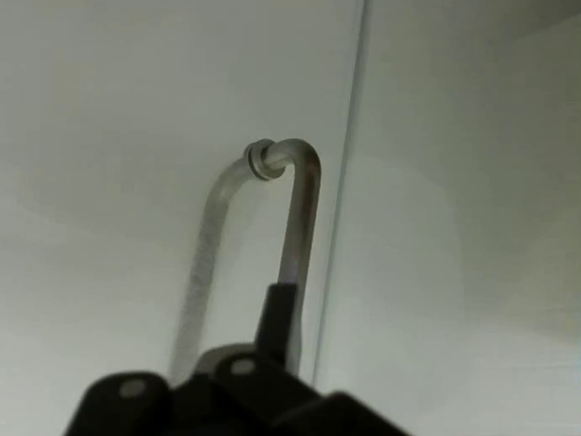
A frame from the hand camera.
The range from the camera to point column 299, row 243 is 41.6 cm.
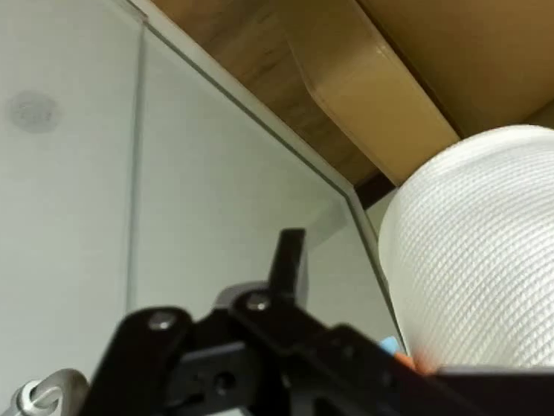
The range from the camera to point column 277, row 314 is 11.3 cm.
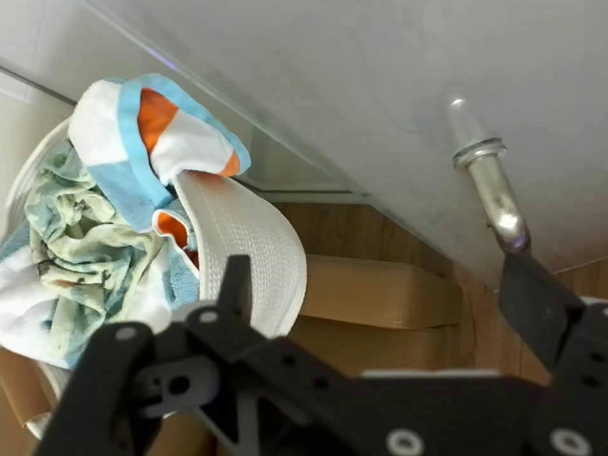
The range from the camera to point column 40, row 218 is 59.7 cm.
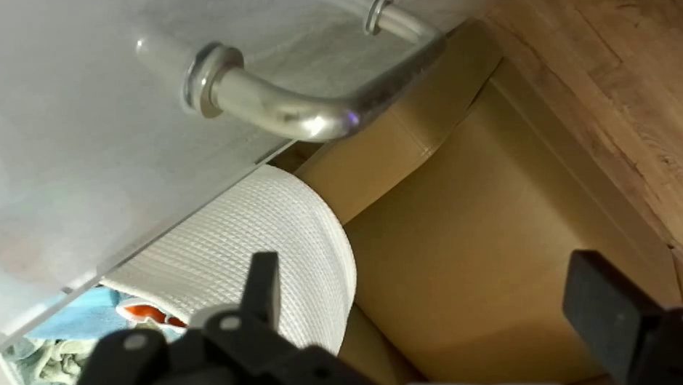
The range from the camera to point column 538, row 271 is 95.5 cm.
